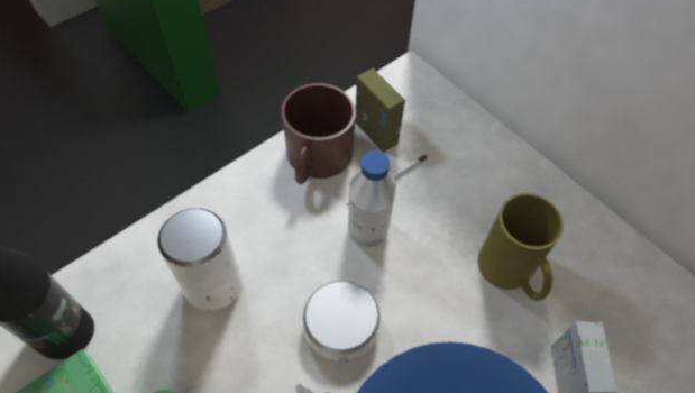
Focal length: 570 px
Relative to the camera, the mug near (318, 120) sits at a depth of 790 millimeters.
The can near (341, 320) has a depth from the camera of 612 millimeters.
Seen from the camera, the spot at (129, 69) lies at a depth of 1906 millimeters.
